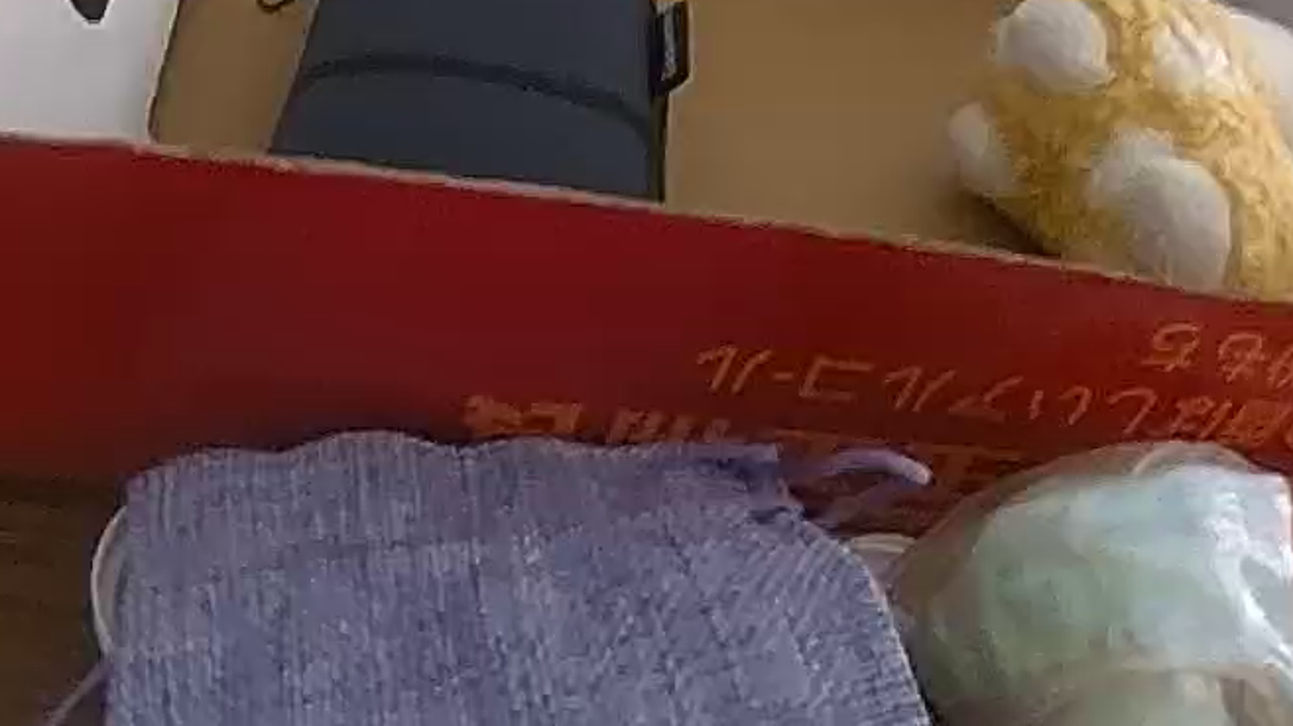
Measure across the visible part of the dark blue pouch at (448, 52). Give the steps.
Physical size ≈ 7.3 cm
Opposite edges: (306, 35), (681, 80)
Apparent size = √((681 - 306)² + (80 - 35)²) = 378 px
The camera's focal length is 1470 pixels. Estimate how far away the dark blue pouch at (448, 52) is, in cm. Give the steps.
Depth = focal length × physical size / apparent size = 1470 × 7.3 / 378 = 28.4 cm
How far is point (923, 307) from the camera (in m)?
0.19
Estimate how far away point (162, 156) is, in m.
0.17
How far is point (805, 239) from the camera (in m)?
0.18
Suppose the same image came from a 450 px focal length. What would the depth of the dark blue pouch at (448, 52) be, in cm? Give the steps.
Depth = focal length × physical size / apparent size = 450 × 7.3 / 378 = 8.7 cm
